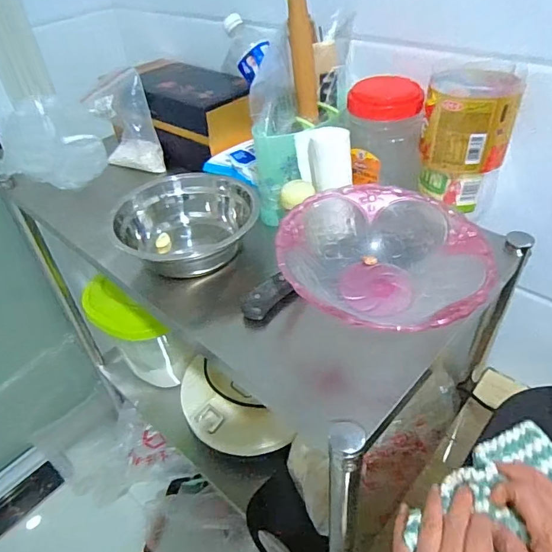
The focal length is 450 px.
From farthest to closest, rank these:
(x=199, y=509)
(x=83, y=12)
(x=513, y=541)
(x=199, y=509) > (x=83, y=12) > (x=513, y=541)

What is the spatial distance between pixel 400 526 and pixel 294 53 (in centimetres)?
52.6

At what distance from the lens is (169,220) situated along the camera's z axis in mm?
619

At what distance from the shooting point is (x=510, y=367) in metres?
0.758

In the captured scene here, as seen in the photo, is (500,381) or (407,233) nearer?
(407,233)

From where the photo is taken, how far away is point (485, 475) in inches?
15.23

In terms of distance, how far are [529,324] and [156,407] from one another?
82.7 cm

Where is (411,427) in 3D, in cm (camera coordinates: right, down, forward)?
(20.2, 22.6, 67.3)

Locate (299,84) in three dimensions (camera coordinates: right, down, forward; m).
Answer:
(0.029, -0.244, 0.581)

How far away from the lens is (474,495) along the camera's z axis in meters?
0.386

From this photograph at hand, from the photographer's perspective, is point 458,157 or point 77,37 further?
point 77,37

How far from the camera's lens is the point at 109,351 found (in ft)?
3.620

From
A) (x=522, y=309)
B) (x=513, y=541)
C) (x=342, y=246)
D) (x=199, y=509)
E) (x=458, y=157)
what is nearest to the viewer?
(x=513, y=541)

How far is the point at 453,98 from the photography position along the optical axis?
0.481 metres

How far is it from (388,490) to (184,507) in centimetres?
58.7

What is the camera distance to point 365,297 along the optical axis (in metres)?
0.524

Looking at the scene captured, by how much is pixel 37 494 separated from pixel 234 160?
1312 millimetres

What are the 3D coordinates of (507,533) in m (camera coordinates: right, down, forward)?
(0.183, 0.204, 0.358)

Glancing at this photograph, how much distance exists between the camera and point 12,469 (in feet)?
4.348

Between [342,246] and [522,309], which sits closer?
[342,246]

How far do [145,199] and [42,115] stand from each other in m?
0.212

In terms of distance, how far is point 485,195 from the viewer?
57.6 centimetres

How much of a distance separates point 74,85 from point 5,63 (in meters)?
0.127
